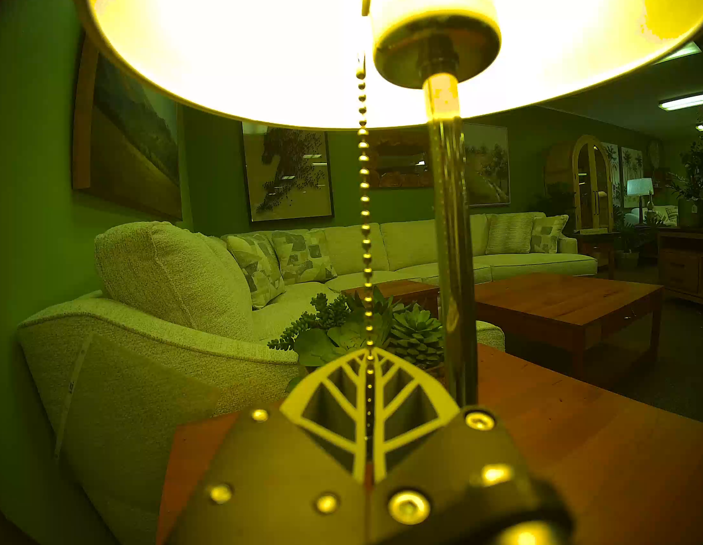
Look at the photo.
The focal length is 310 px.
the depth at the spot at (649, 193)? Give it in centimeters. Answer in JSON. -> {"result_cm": 415.3}
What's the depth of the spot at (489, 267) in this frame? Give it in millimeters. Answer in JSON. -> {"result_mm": 2360}
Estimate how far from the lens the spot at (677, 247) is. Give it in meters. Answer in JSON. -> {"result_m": 2.301}
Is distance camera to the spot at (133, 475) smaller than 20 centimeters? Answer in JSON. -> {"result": false}
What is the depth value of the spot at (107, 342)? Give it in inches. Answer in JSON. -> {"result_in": 17.4}
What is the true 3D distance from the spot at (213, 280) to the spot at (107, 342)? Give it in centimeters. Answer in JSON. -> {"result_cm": 25.2}
